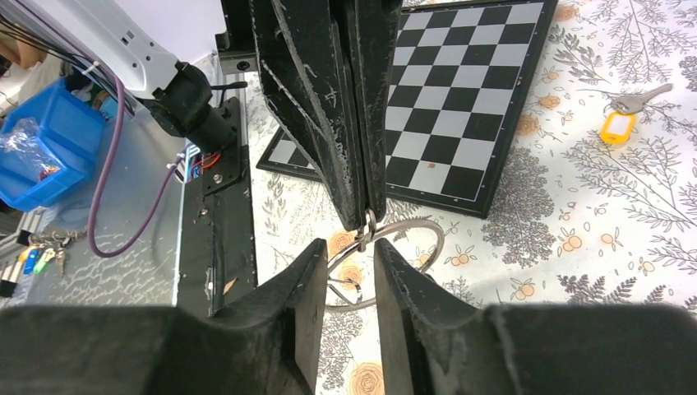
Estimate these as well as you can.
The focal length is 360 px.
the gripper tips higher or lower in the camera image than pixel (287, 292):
higher
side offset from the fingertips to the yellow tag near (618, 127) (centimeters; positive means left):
-25.8
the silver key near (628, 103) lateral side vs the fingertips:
right
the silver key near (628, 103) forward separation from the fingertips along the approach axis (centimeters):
21.7
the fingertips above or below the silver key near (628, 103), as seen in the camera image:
below
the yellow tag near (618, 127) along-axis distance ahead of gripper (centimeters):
19.1
